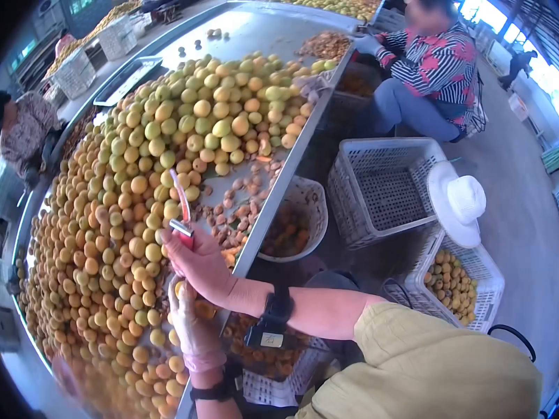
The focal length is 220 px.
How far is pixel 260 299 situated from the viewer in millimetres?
260

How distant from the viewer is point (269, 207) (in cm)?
42.3

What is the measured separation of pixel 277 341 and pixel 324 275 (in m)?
0.180

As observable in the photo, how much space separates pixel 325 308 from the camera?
0.873 feet

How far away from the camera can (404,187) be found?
3.223 ft

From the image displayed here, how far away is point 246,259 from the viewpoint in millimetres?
383

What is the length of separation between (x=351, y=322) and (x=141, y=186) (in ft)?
1.674

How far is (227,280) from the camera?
0.261m

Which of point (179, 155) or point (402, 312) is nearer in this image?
point (402, 312)

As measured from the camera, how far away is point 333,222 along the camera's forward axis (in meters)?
0.919

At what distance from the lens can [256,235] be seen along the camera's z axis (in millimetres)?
403

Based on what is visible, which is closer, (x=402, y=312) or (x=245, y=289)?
(x=402, y=312)

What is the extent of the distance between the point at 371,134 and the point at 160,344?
1.045 meters

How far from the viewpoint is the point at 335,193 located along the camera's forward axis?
0.876 meters

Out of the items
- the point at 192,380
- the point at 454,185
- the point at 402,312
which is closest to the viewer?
the point at 402,312

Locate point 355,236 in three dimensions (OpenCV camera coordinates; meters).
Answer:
(0.275, 0.099, 0.749)

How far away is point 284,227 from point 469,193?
2.443 ft

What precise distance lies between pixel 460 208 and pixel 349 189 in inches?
18.16

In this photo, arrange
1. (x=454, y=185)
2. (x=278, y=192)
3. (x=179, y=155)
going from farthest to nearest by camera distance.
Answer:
(x=454, y=185) > (x=179, y=155) > (x=278, y=192)

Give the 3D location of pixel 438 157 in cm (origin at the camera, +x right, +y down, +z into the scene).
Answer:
(74.1, -24.9, 78.7)

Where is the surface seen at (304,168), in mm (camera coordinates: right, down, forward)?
(123, -207, 1063)

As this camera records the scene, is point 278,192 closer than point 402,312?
No

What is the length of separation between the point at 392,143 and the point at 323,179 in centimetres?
35.2
